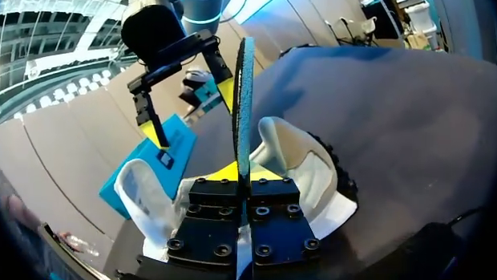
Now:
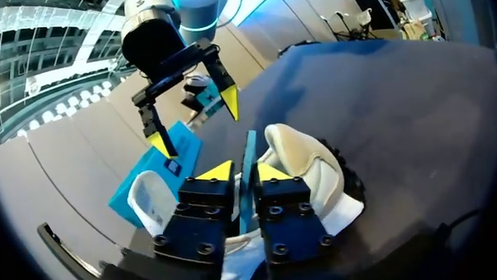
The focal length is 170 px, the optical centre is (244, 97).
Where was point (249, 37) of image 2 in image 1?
[251, 35]
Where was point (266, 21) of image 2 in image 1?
[270, 21]
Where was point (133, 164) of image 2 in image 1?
[126, 155]
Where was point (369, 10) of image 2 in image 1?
[374, 18]
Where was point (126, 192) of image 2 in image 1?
[114, 180]
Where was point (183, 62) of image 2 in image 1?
[182, 51]
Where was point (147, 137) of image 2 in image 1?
[139, 125]
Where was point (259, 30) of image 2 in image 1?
[262, 30]
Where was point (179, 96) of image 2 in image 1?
[177, 90]
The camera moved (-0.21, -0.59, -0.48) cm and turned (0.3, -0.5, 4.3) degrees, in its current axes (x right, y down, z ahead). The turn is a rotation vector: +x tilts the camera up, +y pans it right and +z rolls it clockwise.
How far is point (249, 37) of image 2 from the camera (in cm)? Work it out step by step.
Match in image 1: (251, 35)
Lens distortion: small
Without the rotation = (251, 35) rotated by (-0.3, 0.5, -4.3) degrees = (248, 36)
Shift in x = 248 - 249 = -1 px, too small to triangulate
Depth ≈ 206.8 cm
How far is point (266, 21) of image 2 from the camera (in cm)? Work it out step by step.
Match in image 1: (270, 21)
Lens distortion: too large to triangulate
Depth ≈ 196.0 cm
